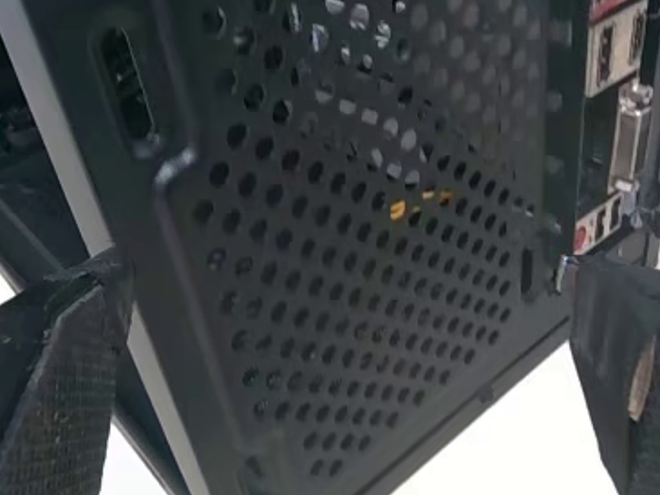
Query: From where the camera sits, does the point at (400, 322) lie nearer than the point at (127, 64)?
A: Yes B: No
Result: B
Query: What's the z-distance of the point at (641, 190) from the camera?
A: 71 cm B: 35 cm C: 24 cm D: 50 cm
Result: C
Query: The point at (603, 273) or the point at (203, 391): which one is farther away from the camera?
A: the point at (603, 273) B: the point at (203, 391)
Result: B
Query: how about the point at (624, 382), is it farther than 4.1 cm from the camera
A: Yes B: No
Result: A
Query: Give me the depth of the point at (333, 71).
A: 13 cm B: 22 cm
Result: A
